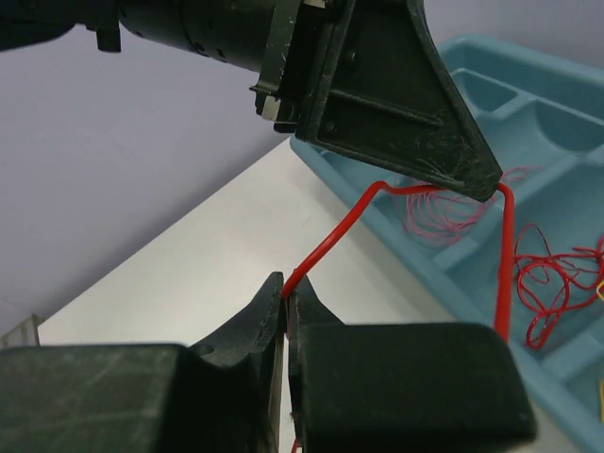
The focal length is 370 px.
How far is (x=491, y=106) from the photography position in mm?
503

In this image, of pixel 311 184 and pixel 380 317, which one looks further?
pixel 311 184

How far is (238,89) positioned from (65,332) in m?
0.436

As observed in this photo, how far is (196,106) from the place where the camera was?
55.2 centimetres

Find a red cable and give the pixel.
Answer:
(325, 243)

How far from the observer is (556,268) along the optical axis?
33.5 cm

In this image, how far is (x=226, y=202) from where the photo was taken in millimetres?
586

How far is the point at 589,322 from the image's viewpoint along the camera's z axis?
0.304 metres

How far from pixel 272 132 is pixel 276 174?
9.9 cm

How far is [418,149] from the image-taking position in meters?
0.158

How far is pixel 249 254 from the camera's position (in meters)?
0.501

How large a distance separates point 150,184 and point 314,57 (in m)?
0.489

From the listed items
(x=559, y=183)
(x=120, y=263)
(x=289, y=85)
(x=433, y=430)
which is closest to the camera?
(x=433, y=430)

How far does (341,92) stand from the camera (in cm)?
15.5

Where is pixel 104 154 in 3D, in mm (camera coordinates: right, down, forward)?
(-278, -104, 516)

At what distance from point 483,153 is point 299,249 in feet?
1.120

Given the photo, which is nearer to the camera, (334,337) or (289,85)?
(334,337)

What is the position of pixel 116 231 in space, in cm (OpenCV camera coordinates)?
(-29.5, 0.4, 58.4)
